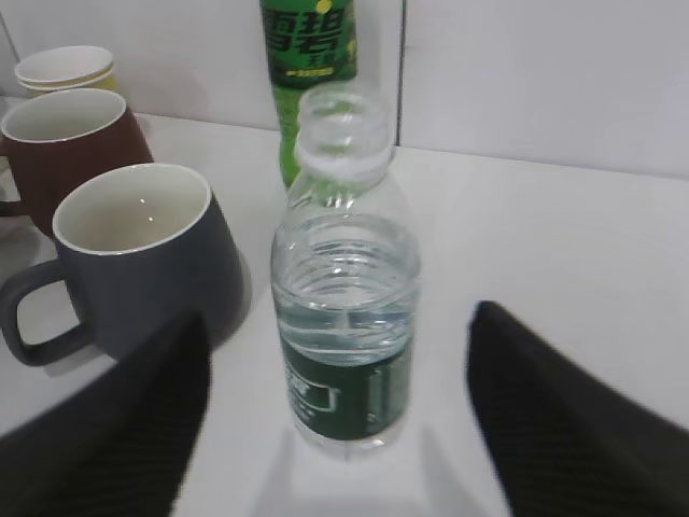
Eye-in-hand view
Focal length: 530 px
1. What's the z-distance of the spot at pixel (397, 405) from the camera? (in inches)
8.2 in
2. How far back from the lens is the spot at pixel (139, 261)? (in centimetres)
22.5 cm
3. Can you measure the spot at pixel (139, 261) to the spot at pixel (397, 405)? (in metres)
0.123 m
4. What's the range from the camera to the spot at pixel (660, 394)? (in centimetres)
24.8 cm
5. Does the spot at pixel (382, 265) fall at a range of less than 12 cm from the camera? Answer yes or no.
No
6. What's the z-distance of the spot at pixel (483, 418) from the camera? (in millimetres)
119 mm
